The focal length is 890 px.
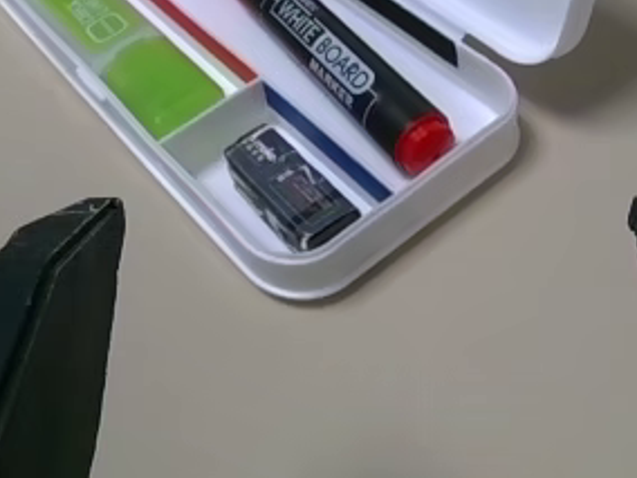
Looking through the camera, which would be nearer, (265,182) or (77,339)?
(77,339)

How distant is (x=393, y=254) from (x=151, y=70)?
92mm

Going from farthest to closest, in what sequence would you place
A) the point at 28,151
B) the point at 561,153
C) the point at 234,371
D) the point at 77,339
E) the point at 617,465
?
the point at 28,151 > the point at 561,153 > the point at 234,371 > the point at 617,465 > the point at 77,339

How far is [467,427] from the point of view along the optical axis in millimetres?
192

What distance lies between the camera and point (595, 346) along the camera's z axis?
19.9 centimetres

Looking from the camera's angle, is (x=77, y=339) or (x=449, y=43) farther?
(x=449, y=43)

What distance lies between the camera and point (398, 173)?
0.754ft

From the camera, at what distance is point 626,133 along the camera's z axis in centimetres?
23.3

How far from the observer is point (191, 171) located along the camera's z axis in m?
0.240

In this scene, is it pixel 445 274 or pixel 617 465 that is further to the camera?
pixel 445 274

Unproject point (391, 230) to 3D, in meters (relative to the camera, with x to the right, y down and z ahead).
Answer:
(0.018, -0.002, 0.217)

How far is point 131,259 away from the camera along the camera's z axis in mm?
230

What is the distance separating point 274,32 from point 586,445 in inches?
5.72

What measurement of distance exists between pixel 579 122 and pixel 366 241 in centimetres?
7.1

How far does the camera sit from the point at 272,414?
0.199m

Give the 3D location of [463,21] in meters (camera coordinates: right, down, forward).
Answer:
(0.040, -0.060, 0.241)

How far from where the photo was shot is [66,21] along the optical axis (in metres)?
0.276

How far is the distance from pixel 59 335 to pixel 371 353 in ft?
0.388

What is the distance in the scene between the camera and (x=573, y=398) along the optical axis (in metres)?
0.193

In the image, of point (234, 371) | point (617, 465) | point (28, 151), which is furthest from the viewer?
point (28, 151)

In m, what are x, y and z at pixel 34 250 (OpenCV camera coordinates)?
(-0.032, 0.001, 0.098)

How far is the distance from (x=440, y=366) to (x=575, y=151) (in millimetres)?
72

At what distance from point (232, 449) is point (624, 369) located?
0.087 meters
